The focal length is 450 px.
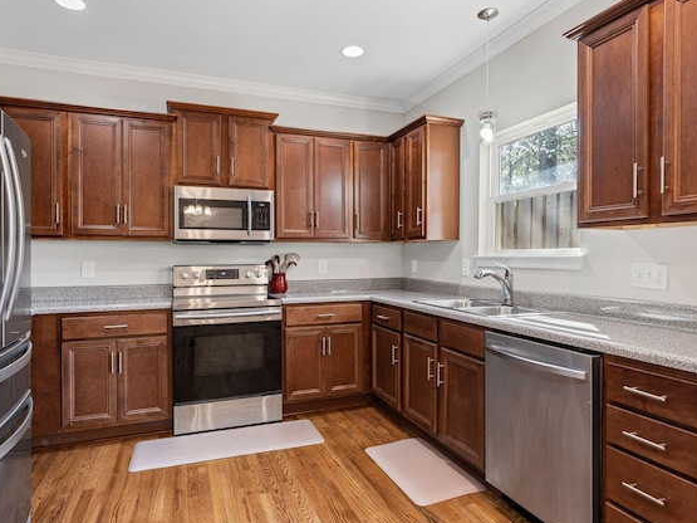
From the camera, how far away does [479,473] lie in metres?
2.39

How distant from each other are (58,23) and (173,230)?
1.46 meters

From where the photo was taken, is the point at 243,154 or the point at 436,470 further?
the point at 243,154

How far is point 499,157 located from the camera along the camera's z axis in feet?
10.4

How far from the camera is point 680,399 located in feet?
4.61

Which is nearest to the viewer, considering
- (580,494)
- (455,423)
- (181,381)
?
(580,494)

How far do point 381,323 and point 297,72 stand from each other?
6.89 ft

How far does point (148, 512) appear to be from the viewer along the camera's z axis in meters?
2.17

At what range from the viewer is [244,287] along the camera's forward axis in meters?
3.61

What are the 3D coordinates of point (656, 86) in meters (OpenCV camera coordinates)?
(1.18, -0.67, 1.72)

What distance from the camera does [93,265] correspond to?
3415 mm

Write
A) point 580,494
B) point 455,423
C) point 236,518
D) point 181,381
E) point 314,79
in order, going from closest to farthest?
point 580,494
point 236,518
point 455,423
point 181,381
point 314,79

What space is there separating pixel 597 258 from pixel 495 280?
0.82 m

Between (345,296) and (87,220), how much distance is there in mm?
1947

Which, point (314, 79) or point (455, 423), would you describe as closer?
point (455, 423)

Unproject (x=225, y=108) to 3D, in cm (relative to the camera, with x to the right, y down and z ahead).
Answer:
(-93, -115, 339)

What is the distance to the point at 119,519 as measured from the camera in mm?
2101

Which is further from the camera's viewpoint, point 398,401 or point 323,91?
point 323,91

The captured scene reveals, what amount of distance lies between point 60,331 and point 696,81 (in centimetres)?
348

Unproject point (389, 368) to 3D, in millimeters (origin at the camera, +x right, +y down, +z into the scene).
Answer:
(306, 795, 3312)

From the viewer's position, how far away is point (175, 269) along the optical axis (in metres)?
3.46

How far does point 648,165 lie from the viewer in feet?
5.73

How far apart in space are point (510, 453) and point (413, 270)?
223cm
